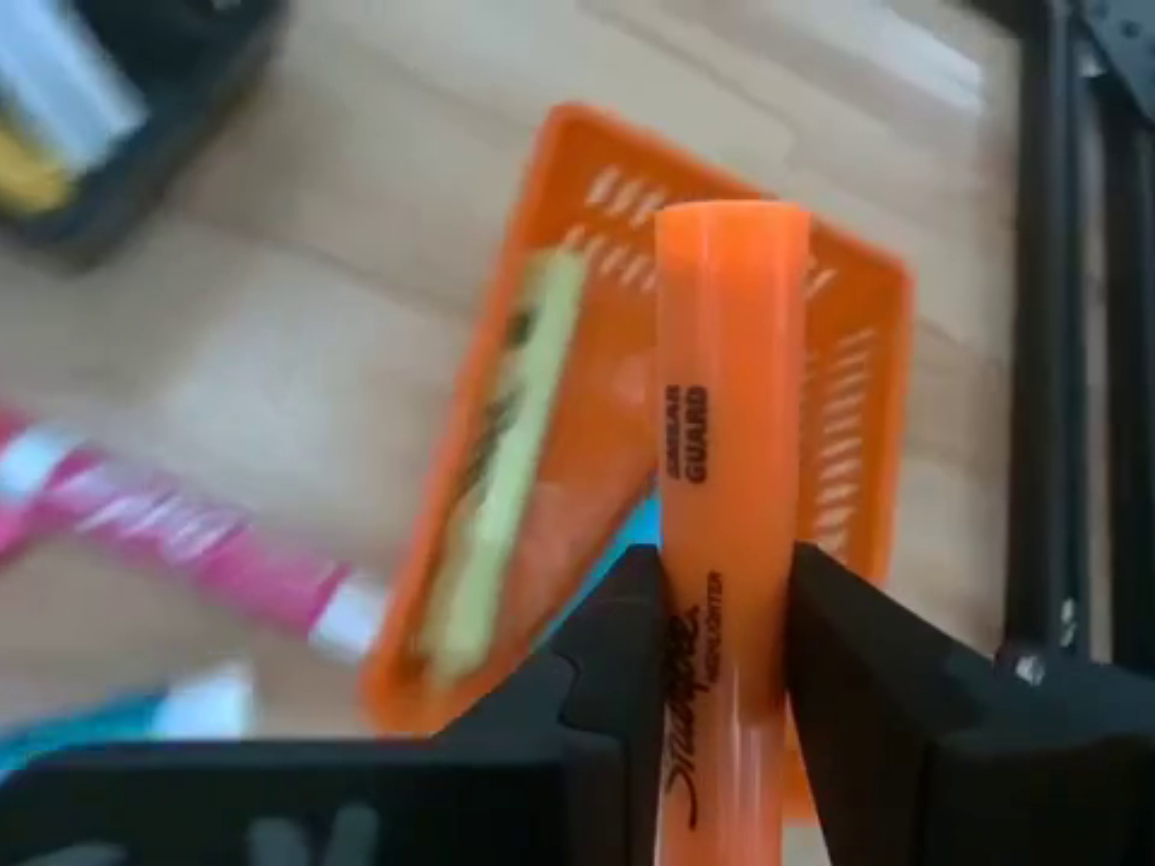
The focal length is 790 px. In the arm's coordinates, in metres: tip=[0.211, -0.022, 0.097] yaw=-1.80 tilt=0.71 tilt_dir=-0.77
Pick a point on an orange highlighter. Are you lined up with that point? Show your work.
Orange highlighter: at (715, 410)
Spot straight below the gripper: (513, 597)
Gap right in the picture: about -0.014 m (measured in the arm's xy plane; from this camera angle, the point appears right of the landing spot)
Gap up in the picture: about 0.016 m
Picture right, in the arm's axes = (cos(yaw), sin(yaw)) = (cos(-1.80), sin(-1.80)) = (-0.227, -0.974)
Picture up, in the arm's axes = (-sin(yaw), cos(yaw)) = (0.974, -0.227)
Move = gap right * picture right + gap up * picture up = -0.014 * (-0.227, -0.974) + 0.016 * (0.974, -0.227) = (0.019, 0.010) m
New position = tip + move = (0.211, -0.022) + (0.019, 0.010) = (0.230, -0.012) m
Distance to move = sqrt(0.019^2 + 0.010^2) = 0.021 m
Lined up (within 0.02 m)? 0.021 >= 0.02, so no
